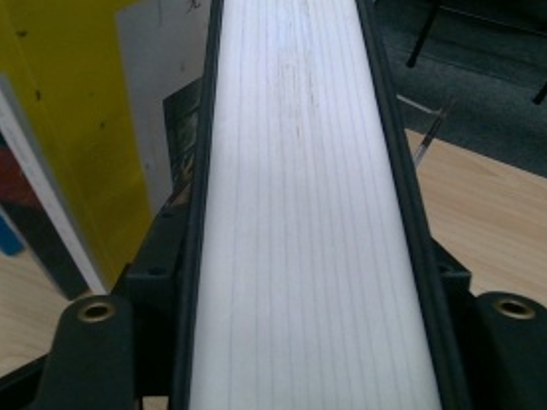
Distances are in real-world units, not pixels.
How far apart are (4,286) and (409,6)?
5.976 ft

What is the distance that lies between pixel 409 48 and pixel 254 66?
165.7 centimetres

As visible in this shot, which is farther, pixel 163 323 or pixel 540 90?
pixel 540 90

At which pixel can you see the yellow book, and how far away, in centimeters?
(70, 115), 13.4 centimeters

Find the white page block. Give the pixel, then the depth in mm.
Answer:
(308, 212), 78 mm

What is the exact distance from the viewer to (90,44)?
125mm

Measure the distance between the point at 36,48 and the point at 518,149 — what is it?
4.927 feet

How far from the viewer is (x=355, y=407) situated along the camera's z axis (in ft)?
0.20

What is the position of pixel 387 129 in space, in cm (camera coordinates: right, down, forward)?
(2.2, -1.5, 8.7)

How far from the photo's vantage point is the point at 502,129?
1411 mm

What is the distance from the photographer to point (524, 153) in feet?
4.47

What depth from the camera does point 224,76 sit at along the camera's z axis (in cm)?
9.2

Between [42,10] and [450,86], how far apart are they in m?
1.58

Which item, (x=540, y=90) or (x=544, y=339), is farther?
(x=540, y=90)

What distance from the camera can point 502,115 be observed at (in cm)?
144.5

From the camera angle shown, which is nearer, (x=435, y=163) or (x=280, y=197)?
(x=280, y=197)

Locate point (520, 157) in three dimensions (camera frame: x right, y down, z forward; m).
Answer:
(0.741, -0.144, 1.354)

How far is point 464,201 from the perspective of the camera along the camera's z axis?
0.37 m

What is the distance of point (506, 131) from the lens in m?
1.41
